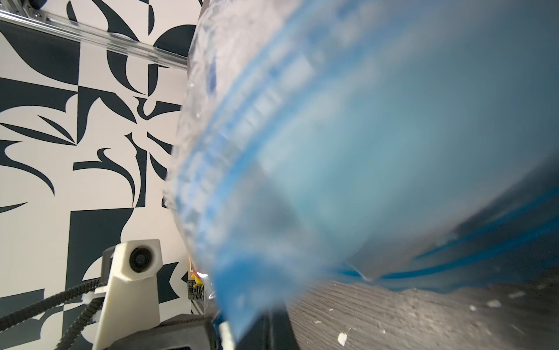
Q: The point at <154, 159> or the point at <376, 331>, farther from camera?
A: the point at <154, 159>
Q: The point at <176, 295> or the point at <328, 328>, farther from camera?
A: the point at <176, 295>
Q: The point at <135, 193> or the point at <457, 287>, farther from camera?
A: the point at <135, 193>
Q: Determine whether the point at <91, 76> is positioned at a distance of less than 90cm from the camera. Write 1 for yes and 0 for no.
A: 1
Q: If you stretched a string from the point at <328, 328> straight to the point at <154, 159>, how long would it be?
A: 64.8cm
